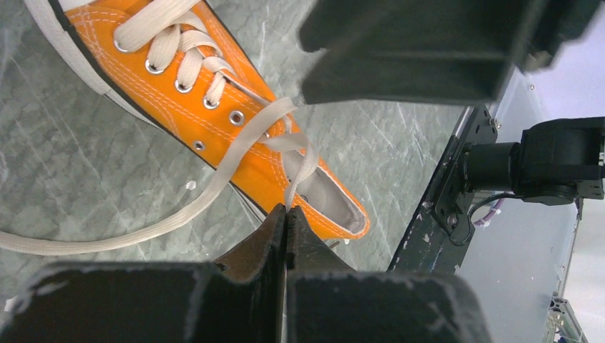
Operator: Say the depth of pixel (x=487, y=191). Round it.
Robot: 41 cm
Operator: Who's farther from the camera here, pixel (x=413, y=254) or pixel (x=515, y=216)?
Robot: pixel (x=515, y=216)
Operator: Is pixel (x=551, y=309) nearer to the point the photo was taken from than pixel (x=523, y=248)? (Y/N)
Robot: N
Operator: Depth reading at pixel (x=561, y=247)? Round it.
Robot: 68 cm
